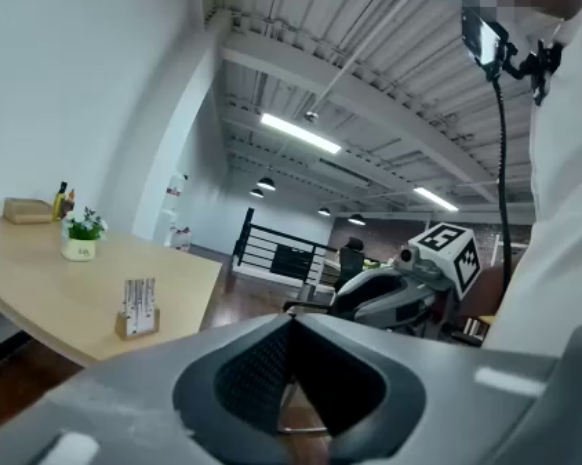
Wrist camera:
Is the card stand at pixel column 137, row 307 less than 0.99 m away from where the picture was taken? Yes.
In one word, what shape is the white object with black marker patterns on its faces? Cube
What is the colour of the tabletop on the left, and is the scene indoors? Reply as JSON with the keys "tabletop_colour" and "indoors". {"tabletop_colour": "beige", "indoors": true}
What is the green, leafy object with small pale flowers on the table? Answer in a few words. a small potted plant
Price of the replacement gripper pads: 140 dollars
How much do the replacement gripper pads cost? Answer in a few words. 140 dollars
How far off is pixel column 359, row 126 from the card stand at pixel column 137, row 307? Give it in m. 3.39
